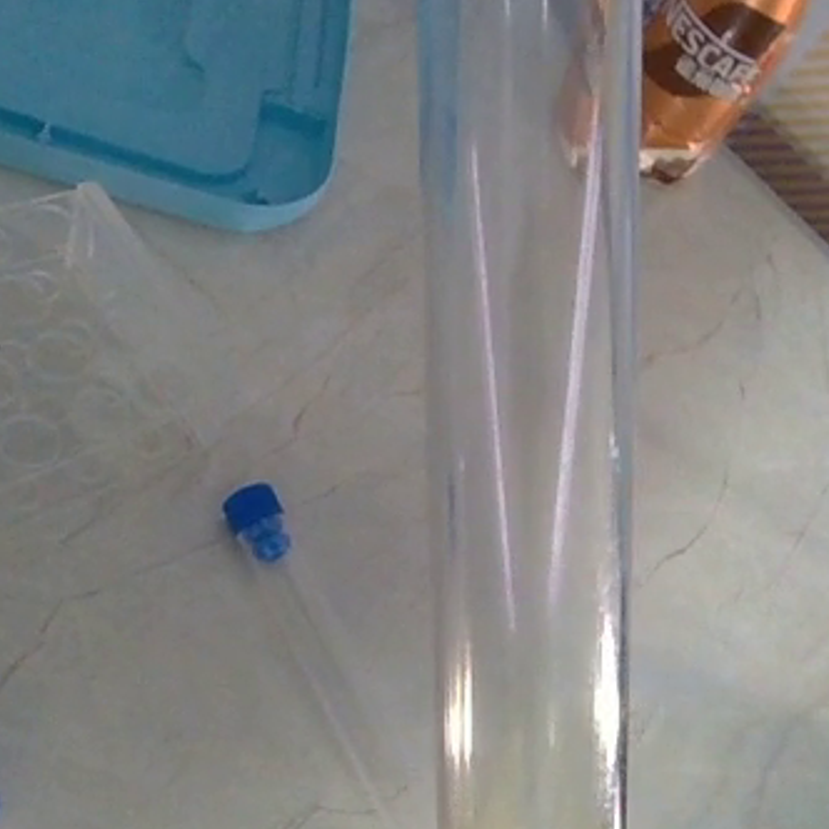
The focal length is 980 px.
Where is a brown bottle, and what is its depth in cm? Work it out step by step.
Location: (722, 31)
Edges: (658, 13), (765, 76)
Span in pixels = √((765 − 658)² + (76 − 13)²) = 124 px
Physical span ≈ 5.2 cm
Distance = focal length × physical span / span in pixels = 980 × 5.2 / 124 = 41.1 cm
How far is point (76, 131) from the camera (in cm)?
31.8
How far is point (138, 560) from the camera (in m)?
0.272
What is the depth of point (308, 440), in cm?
31.5
